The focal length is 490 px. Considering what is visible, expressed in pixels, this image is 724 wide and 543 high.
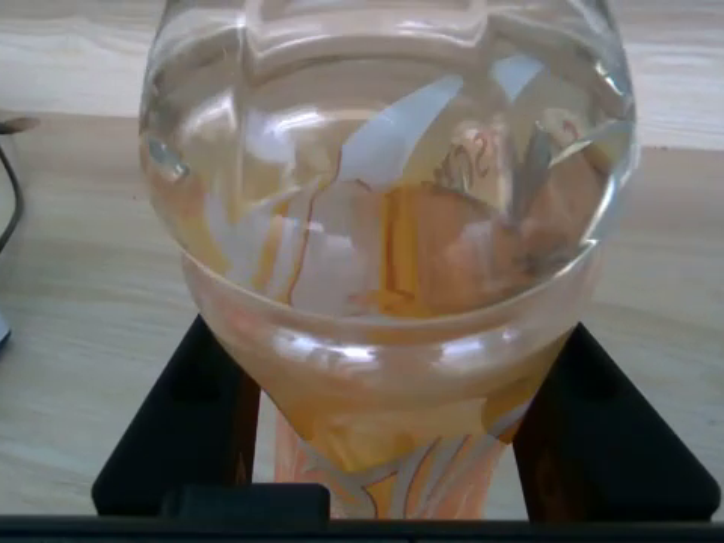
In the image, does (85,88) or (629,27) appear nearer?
(629,27)

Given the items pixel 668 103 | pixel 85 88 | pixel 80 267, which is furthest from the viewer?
pixel 85 88

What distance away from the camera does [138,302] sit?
0.303 m

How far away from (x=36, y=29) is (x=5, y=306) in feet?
1.134

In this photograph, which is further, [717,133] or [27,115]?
[27,115]

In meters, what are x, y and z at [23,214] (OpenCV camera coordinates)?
(-0.276, -0.046, 0.386)

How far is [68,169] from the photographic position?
1.450 feet

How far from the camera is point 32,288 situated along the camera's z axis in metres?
0.316

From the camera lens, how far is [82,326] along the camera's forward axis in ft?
0.945

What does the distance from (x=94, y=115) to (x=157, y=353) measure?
1.290ft

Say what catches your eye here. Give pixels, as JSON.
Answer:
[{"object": "orange drink bottle", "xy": [388, 195]}]

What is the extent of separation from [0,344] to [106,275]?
0.076 meters

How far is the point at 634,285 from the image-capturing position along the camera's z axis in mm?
309

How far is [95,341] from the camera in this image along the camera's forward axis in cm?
27.9

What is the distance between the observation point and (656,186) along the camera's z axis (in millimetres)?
389

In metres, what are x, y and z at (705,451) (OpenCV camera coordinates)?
(0.155, 0.081, 0.227)

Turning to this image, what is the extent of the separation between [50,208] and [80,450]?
0.246m

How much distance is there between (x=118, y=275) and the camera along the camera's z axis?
32.5cm
